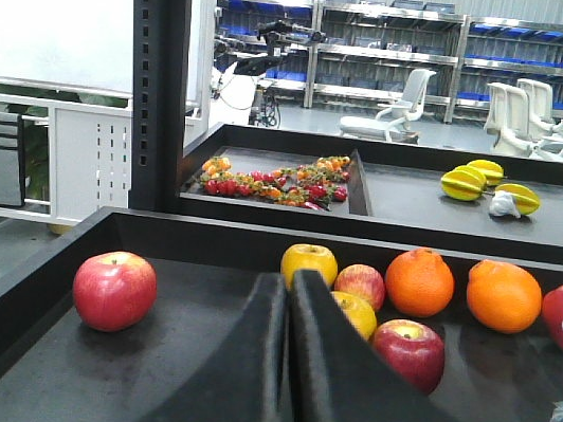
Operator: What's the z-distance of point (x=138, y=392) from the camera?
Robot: approximately 21.5 inches
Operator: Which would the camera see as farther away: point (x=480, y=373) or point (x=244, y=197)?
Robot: point (x=244, y=197)
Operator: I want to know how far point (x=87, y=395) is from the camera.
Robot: approximately 21.0 inches
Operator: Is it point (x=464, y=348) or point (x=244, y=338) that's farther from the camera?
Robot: point (x=464, y=348)
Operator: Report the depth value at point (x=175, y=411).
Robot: approximately 2.7 inches
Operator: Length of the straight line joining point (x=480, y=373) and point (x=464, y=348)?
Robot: approximately 2.0 inches
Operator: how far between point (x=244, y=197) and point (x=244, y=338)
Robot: approximately 43.0 inches
